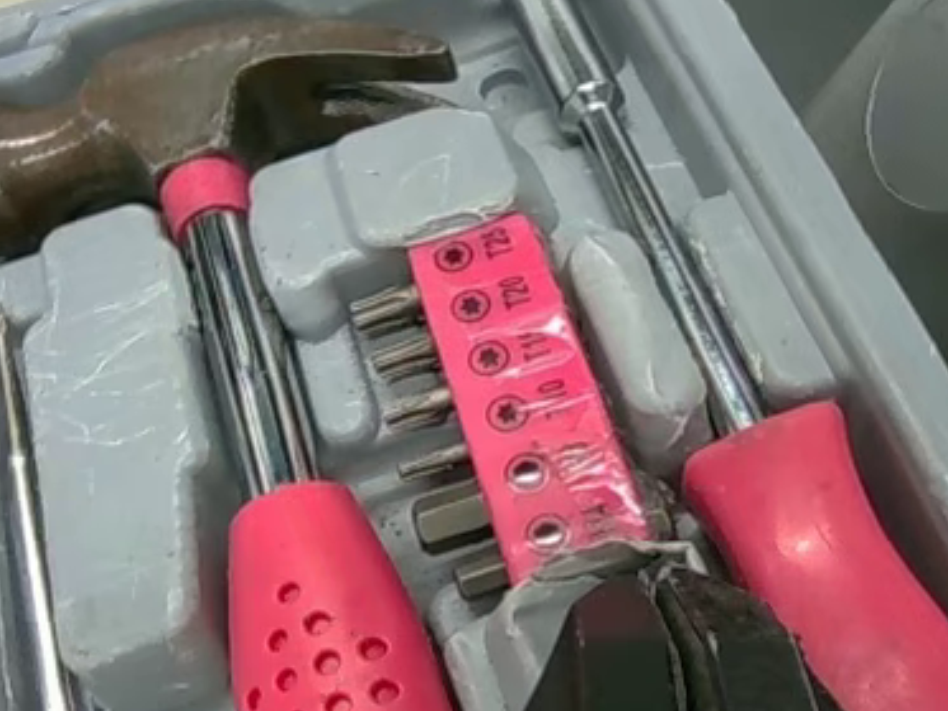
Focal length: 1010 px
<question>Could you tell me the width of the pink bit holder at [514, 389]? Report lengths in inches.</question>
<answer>0.6</answer>
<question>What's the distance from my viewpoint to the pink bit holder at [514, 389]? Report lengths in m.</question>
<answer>0.103</answer>
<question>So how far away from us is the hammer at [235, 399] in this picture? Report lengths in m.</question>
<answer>0.110</answer>
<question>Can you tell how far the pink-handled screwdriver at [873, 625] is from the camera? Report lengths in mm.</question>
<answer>89</answer>
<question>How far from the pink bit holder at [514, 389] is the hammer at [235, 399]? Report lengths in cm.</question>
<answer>3.2</answer>
